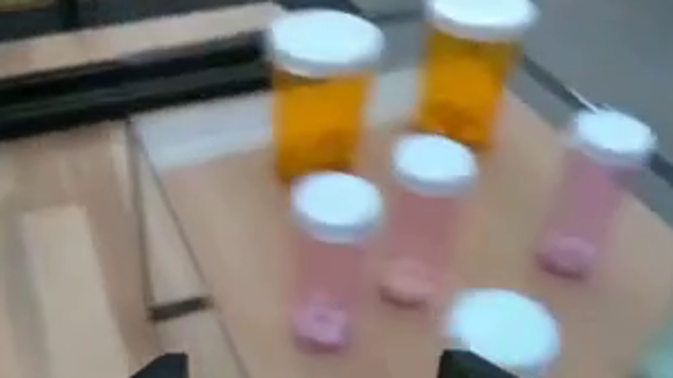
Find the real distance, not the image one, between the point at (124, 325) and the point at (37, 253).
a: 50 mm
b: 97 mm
b
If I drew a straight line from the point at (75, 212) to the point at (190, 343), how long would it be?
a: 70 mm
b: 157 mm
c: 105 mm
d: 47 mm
b
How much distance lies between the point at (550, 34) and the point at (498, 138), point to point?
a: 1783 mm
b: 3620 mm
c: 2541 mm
c
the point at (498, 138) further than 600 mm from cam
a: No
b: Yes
a
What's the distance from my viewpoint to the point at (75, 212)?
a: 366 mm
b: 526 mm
b
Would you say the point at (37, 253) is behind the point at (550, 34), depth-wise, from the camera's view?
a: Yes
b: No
b
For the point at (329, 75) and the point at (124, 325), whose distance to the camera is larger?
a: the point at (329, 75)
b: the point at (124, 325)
b
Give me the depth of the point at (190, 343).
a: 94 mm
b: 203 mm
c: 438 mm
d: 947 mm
c
